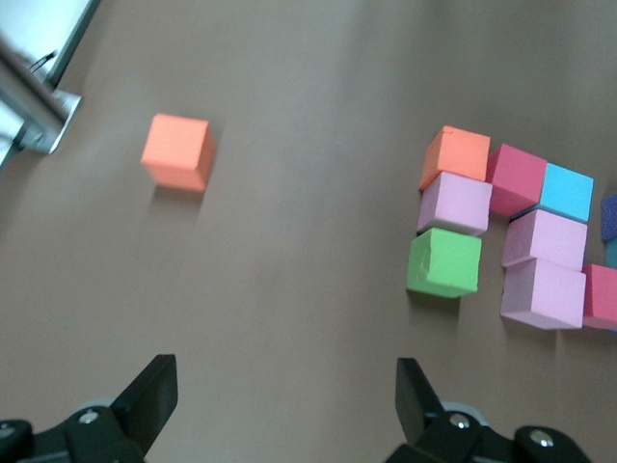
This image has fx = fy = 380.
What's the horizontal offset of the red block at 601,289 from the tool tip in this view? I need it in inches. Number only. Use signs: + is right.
13.2
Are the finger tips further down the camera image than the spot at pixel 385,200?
Yes
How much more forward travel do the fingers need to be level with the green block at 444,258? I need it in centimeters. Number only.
24.6
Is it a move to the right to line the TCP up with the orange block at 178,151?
No
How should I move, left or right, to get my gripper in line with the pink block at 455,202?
right
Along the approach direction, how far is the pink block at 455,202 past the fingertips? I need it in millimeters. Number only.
272
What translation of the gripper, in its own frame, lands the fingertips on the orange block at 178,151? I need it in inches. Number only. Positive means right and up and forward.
-5.4, 5.2, 10.3
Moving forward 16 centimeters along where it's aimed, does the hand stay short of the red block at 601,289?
Yes
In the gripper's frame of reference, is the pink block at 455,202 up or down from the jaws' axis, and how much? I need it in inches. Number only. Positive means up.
3.0
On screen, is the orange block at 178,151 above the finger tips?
Yes
